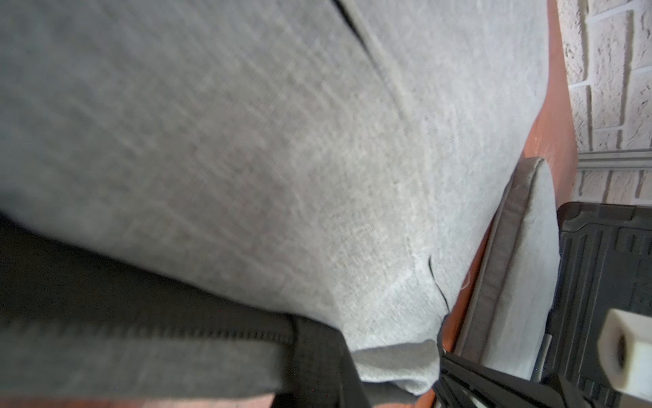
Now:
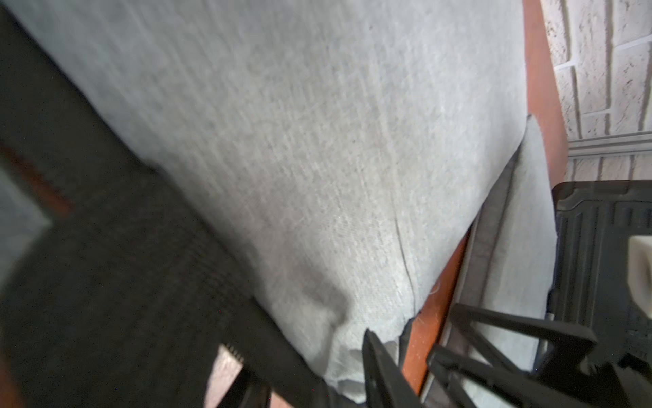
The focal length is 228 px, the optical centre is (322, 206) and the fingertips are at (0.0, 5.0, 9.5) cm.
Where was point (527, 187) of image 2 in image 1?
[535, 232]
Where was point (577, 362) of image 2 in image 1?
out of view
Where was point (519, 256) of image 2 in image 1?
[523, 296]
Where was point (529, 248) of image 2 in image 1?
[532, 286]
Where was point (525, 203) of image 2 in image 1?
[532, 247]
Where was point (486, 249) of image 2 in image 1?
[493, 291]
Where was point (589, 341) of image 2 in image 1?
out of view
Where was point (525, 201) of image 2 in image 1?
[532, 245]
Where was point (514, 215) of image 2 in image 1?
[522, 261]
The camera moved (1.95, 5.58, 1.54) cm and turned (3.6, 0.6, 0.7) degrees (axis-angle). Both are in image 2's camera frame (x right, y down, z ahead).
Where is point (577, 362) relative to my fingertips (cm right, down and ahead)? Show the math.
In image 1: out of view, so can't triangulate
Estimated depth ≈ 11.9 cm
Right of the camera ≈ 13.4 cm
Down from the camera ≈ 7.6 cm
Offset = (right, down, depth) − fingertips = (13.4, 7.6, 11.9) − (0.0, 5.0, 9.5) = (13.4, 2.6, 2.4) cm
Is that point where the fingertips would close? no
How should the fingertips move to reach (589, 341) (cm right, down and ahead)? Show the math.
In image 1: out of view, so can't triangulate
Estimated depth ≈ 11.6 cm
Right of the camera ≈ 13.6 cm
Down from the camera ≈ 6.4 cm
Offset = (right, down, depth) − fingertips = (13.6, 6.4, 11.6) − (0.0, 5.0, 9.5) = (13.6, 1.4, 2.1) cm
Is that point where the fingertips would close? no
